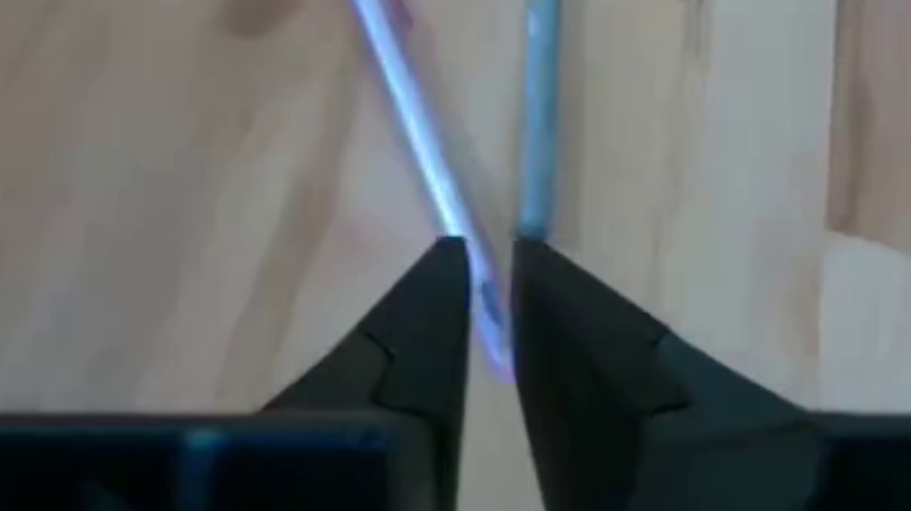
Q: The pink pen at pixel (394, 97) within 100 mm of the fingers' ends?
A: Yes
